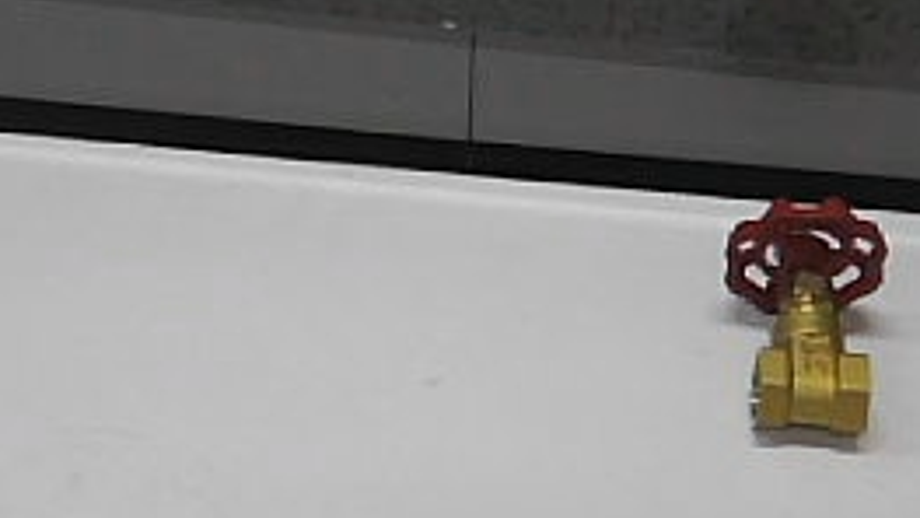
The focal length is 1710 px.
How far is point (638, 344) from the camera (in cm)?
54.9
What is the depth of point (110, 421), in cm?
49.8
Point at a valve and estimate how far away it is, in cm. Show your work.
Position in the image: (806, 264)
Endpoints: (798, 423), (808, 203)
Size in the image = sqrt((808 - 798)^2 + (423 - 203)^2) = 220 px
True size: about 7.1 cm
Distance = focal length * true size / size in the image = 1710 * 7.1 / 220 = 55.2 cm
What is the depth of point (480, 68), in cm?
58.5
